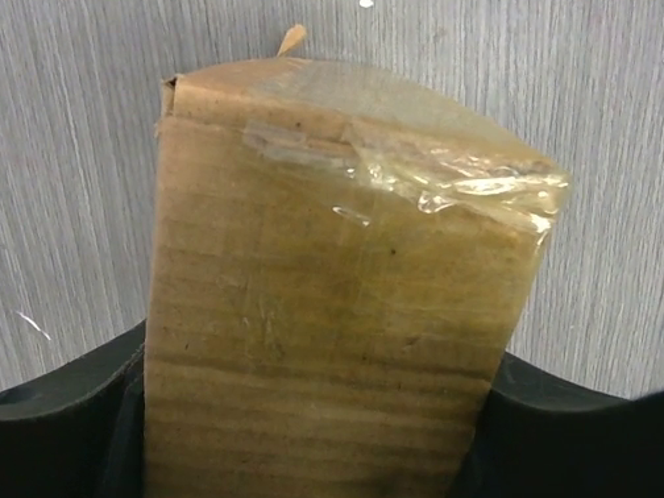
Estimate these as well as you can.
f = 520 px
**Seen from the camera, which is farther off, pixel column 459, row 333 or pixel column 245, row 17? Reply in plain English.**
From the camera's viewpoint, the farther of pixel column 459, row 333 and pixel column 245, row 17 is pixel column 245, row 17.

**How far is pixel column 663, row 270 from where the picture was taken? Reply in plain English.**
Looking through the camera, pixel column 663, row 270 is about 264 mm away.

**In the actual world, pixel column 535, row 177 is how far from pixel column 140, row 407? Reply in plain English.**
Measured point to point, pixel column 535, row 177 and pixel column 140, row 407 are 68 mm apart.

